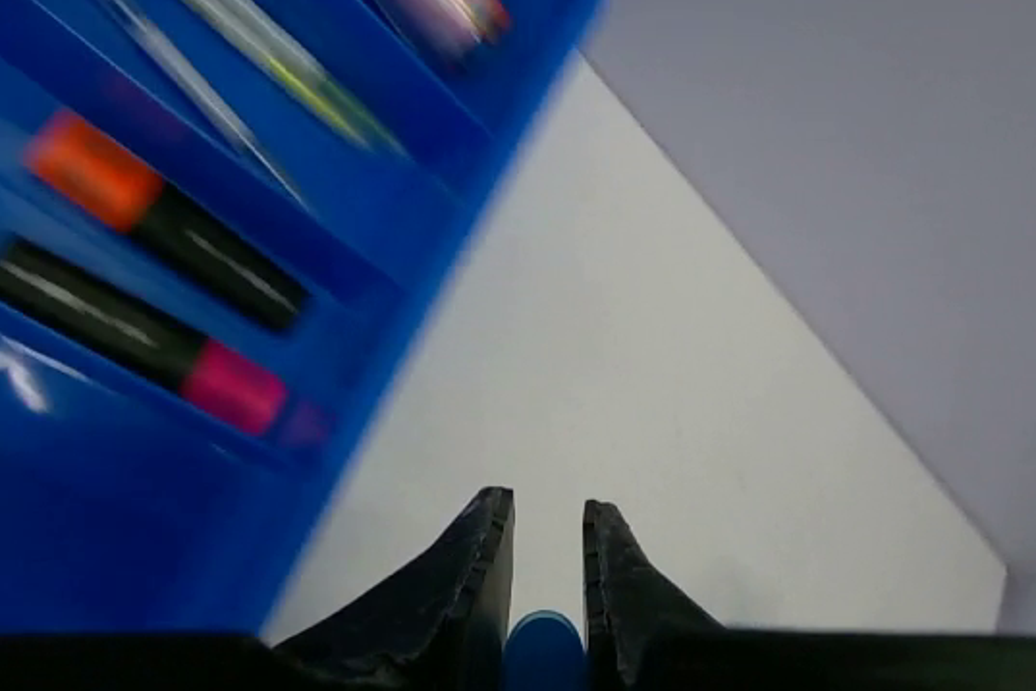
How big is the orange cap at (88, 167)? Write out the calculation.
True size ≈ 4.4 cm
Edges: (41, 133), (145, 209)
Size in pixels = √((145 − 41)² + (209 − 133)²) = 129 px
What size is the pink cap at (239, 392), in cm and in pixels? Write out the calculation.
True size ≈ 3.7 cm
Edges: (193, 366), (278, 414)
Size in pixels = √((278 − 193)² + (414 − 366)²) = 98 px
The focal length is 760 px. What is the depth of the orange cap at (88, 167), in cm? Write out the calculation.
Distance from the camera = focal length × true size / size in pixels = 760 × 4.4 / 129 = 25.9 cm
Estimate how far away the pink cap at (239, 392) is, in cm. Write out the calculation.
Distance from the camera = focal length × true size / size in pixels = 760 × 3.7 / 98 = 28.7 cm
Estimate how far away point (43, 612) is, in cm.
27.2
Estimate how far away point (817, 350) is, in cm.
61.4
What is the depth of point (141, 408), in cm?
29.3
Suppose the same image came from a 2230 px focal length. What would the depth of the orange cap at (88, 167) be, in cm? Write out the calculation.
Distance from the camera = focal length × true size / size in pixels = 2230 × 4.4 / 129 = 76.1 cm
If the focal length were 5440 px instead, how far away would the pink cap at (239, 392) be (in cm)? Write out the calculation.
Distance from the camera = focal length × true size / size in pixels = 5440 × 3.7 / 98 = 205.4 cm
